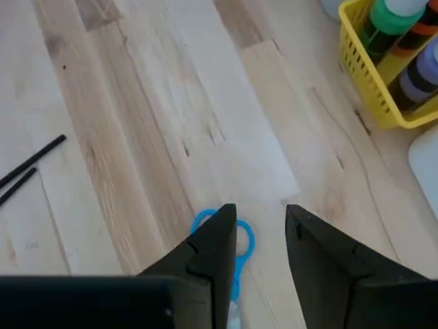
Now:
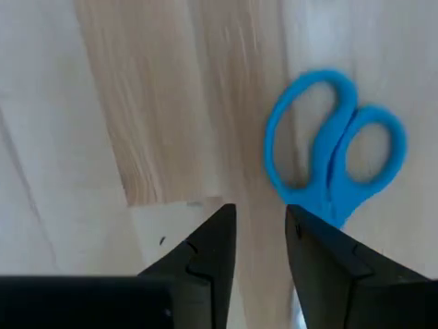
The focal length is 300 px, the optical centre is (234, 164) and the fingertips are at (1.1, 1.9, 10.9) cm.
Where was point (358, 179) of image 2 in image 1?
[239, 256]
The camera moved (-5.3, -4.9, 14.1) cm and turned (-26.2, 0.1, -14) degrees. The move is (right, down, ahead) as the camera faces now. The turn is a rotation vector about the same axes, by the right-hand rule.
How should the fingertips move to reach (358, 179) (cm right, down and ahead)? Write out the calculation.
Match in image 1: (239, 256)
Lens distortion: small
Corrected for the turn = (239, 256) rotated by (26.2, -0.1, 14) degrees = (233, 115)
Shift in x = 233 − 358 = -125 px
Pixels from centre = 233 − 234 = -1 px
Depth = (focal length × move right − pixels from centre × move ahead) / shift = (300 × (-5.3) − (-1) × 14.1) / (-125) = (-1590 − (-14.1)) / (-125) = -1575.9 / (-125) = 12.6 cm
Right of the camera = (x − centre x) × depth / focal length = (358 − 234) × 12.6 / 300 = 5.2 cm
Down from the camera = (y − centre y) × depth / focal length = (179 − 164) × 12.6 / 300 = 0.6 cm
From the fingertips = (right, down, depth) − fingertips = (5.2, 0.6, 12.6) − (1.1, 1.9, 10.9) = (4.1, -1.3, 1.7) cm
Is that point where the fingertips would close? no
